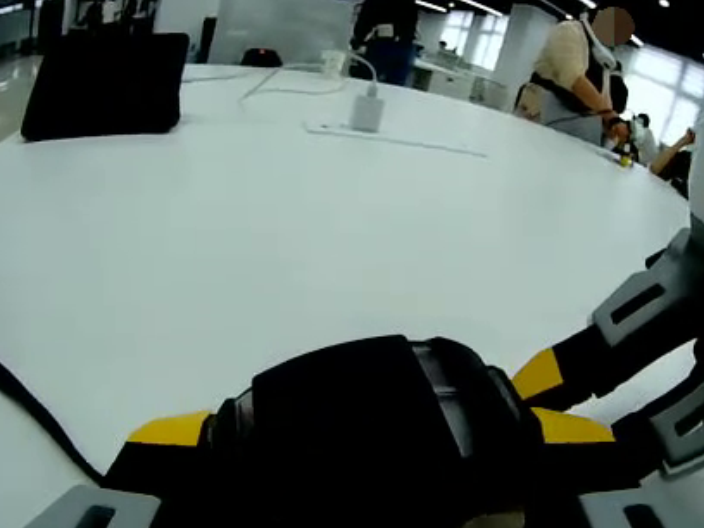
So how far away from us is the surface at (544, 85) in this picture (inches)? Close to 49.1 inches.
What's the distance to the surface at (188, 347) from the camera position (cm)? 16.8 centimetres from the camera.
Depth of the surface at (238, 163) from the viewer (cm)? Depth: 35.3 centimetres.
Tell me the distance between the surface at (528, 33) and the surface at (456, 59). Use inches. Just about 57.0 inches.
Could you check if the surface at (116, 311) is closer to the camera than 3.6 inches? no
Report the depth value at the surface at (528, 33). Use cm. Close to 466.1 centimetres.
